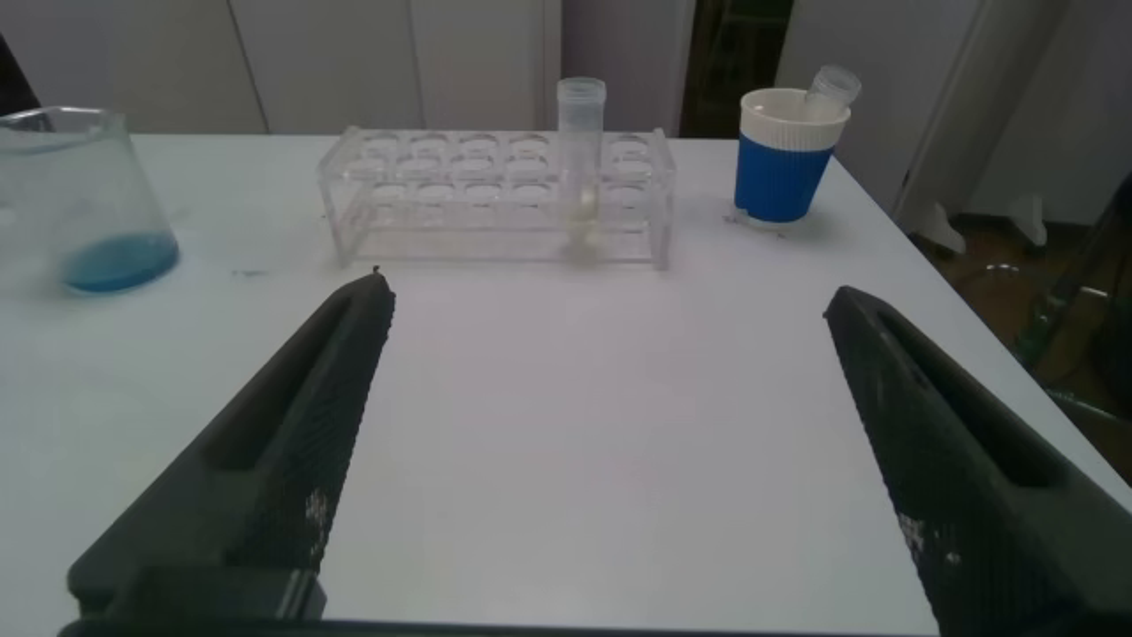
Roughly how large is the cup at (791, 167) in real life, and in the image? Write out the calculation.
Actual size ≈ 10.6 cm
Endpoints: (787, 224), (797, 88)
Size in pixels = sqrt((797 - 787)^2 + (224 - 88)^2) = 136 px
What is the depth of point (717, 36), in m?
2.73
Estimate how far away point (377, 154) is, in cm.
41.8
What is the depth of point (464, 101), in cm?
123.8
